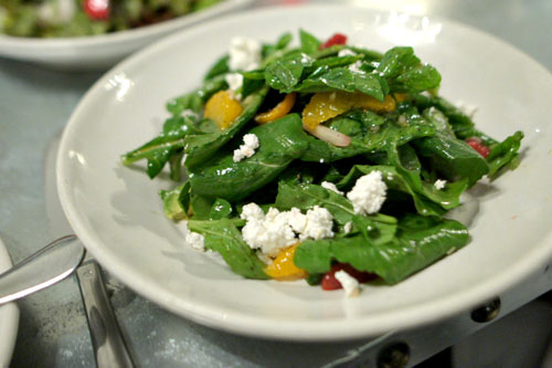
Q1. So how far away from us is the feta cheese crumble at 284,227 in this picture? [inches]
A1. 13.3

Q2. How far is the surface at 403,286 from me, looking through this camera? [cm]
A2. 30.9

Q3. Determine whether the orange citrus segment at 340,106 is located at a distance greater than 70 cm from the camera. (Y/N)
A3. N

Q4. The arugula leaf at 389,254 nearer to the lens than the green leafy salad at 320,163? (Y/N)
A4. Y

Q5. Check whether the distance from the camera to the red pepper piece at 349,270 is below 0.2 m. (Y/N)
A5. N

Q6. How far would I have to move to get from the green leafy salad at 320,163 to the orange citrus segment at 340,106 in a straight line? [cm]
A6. 2.9

